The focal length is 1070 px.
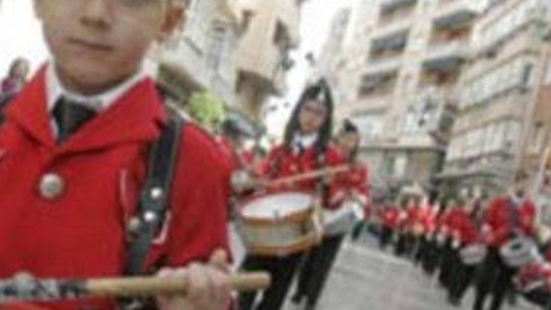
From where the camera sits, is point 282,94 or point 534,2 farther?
point 282,94

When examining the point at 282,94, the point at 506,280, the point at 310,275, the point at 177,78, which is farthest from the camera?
the point at 282,94

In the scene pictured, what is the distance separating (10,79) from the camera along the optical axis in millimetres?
13099

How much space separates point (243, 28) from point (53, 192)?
54.8 metres

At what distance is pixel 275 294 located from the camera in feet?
22.4

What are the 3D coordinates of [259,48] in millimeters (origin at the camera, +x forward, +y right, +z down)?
(57252, -886, -5622)

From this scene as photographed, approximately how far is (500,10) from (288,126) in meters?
60.9

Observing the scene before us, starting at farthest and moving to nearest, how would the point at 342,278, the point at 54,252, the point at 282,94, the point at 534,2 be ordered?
the point at 282,94, the point at 534,2, the point at 342,278, the point at 54,252

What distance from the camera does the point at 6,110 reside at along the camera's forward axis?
2.09 meters

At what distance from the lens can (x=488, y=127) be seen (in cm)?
6056

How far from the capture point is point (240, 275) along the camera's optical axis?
77.1 inches

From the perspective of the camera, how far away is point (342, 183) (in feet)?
34.4

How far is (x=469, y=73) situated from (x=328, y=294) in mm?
59388

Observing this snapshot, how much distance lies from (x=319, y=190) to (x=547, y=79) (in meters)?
45.6

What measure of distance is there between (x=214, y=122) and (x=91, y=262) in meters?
41.7

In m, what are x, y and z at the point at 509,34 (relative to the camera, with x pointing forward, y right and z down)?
(61.25, 12.99, -6.69)

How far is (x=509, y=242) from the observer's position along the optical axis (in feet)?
46.0

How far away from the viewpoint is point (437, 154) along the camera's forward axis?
3010 inches

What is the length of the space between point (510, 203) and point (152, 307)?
12.6m

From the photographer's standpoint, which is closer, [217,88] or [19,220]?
[19,220]

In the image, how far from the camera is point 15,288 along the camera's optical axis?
5.74ft

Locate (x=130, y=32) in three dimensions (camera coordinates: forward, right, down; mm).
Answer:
(2010, -273, -230)

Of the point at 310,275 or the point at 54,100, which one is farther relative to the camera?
the point at 310,275
